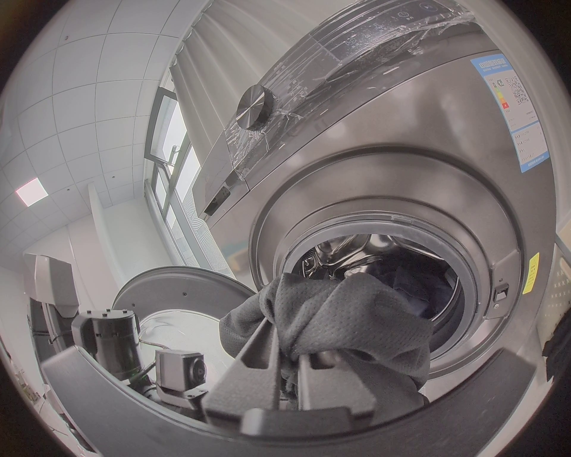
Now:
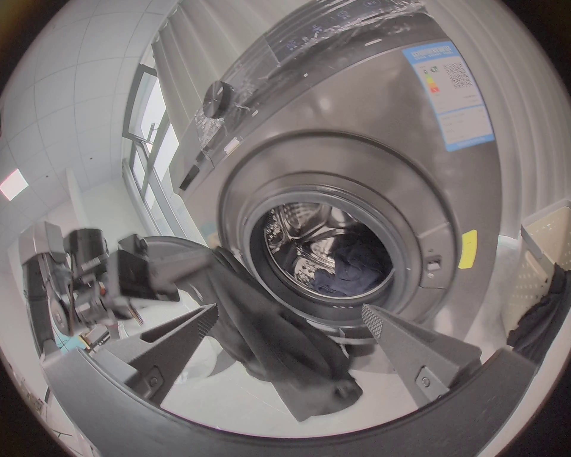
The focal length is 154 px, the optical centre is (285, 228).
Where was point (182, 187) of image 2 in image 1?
[208, 212]
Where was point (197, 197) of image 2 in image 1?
[226, 224]
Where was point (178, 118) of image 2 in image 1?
[199, 141]
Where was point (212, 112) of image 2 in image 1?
[249, 122]
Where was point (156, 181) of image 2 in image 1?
[177, 202]
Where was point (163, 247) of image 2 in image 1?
[185, 280]
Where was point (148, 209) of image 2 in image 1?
[168, 228]
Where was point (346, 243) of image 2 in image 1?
[382, 269]
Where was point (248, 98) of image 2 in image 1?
[300, 104]
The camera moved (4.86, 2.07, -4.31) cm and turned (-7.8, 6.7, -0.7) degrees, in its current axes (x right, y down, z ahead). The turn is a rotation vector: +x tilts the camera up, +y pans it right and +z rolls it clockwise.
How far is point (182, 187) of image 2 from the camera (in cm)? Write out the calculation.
Match in image 1: (208, 212)
Lens distortion: too large to triangulate
Estimated depth: about 34.4 cm
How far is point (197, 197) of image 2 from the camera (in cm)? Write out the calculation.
Match in image 1: (226, 224)
Lens distortion: too large to triangulate
Estimated depth: about 32.8 cm
